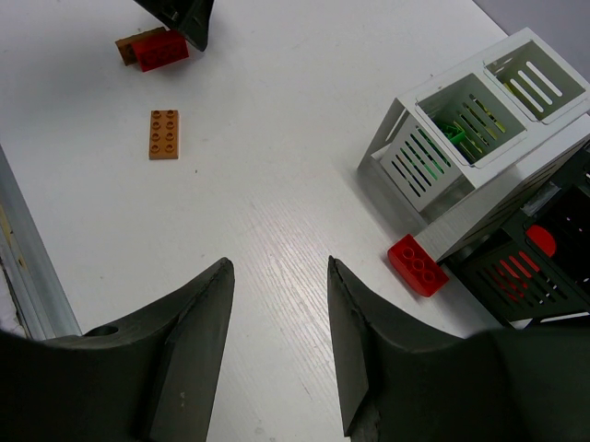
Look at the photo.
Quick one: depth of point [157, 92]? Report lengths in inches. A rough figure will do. 18 inches
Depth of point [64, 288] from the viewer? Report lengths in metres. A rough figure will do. 0.36 metres
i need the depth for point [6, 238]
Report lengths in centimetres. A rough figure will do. 37 centimetres
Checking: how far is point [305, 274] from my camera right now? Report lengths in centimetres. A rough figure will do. 39 centimetres
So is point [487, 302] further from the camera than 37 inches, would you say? Nope
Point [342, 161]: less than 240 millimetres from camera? Nope
